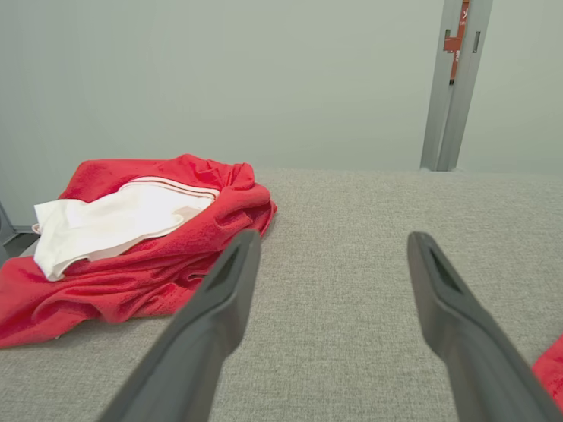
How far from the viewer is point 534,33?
596 mm

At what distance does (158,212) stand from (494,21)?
2.086ft

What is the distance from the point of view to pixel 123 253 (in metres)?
0.263

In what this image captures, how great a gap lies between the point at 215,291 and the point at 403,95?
68.4 cm

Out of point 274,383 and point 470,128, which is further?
point 470,128

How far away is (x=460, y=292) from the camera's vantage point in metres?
0.081

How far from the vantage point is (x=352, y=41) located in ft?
2.118

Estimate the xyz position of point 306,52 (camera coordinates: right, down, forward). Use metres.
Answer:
(0.046, -0.282, 0.666)

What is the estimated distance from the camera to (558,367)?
0.185 m

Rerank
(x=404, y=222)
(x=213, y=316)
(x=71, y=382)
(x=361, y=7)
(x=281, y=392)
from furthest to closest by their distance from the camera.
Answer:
(x=361, y=7), (x=404, y=222), (x=71, y=382), (x=281, y=392), (x=213, y=316)

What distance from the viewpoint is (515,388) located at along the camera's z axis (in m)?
0.058

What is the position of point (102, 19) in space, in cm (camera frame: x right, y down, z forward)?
(-31.1, -33.5, 68.2)

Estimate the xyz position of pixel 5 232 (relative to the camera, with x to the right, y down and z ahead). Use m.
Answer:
(-0.650, 0.052, 0.928)

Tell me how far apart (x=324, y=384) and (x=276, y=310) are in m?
0.063

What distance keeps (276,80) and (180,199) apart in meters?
0.449

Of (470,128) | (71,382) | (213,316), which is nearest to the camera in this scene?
(213,316)

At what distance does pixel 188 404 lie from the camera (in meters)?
0.065

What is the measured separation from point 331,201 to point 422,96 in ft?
1.382

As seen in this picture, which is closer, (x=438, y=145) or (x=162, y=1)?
(x=162, y=1)

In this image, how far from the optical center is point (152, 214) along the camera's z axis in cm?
29.3

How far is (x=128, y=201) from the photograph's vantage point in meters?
0.303

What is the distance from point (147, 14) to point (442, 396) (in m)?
0.724

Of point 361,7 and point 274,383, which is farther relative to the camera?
point 361,7
